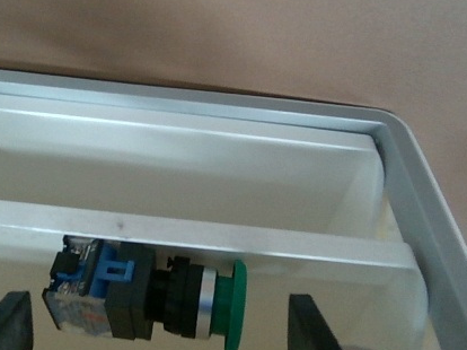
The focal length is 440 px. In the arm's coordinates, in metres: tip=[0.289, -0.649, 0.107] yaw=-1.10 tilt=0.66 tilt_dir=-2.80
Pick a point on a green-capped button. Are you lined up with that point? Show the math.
Green-capped button: at (144, 289)
Where the gripper would land if lowered vertically: (162, 298)
Gap right in the picture ≈ -0.006 m
Gap up in the picture ≈ 0.005 m
Picture right, in the arm's axes = (cos(yaw), sin(yaw)) = (cos(-1.10), sin(-1.10)) = (0.454, -0.891)
Picture up, in the arm's axes = (-sin(yaw), cos(yaw)) = (0.891, 0.454)
Move = gap right * picture right + gap up * picture up = -0.006 * (0.454, -0.891) + 0.005 * (0.891, 0.454) = (0.002, 0.008) m
Goal = tip + move = (0.289, -0.649) + (0.002, 0.008) = (0.291, -0.641) m
Length of the move = sqrt(0.002^2 + 0.008^2) = 0.008 m
Lined up (within 0.02 m)? 0.008 < 0.02, so yes
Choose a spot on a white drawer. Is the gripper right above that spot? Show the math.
White drawer: at (128, 160)
Where the gripper would land if lowered vertically: (162, 298)
Gap right in the picture ≈ -0.032 m
Gap up in the picture ≈ -0.012 m (as if seen from straight overhead; perspective puts the point's pixel above the landing spot)
Picture right, in the arm's axes = (cos(yaw), sin(yaw)) = (cos(-1.10), sin(-1.10)) = (0.454, -0.891)
Picture up, in the arm's axes = (-sin(yaw), cos(yaw)) = (0.891, 0.454)
Move = gap right * picture right + gap up * picture up = -0.032 * (0.454, -0.891) + (-0.012) * (0.891, 0.454) = (-0.025, 0.023) m
Goal = tip + move = (0.289, -0.649) + (-0.025, 0.023) = (0.264, -0.626) m
Length of the move = sqrt((-0.025)^2 + 0.023^2) = 0.034 m
Lined up (within 0.02 m)? 0.034 >= 0.02, so no
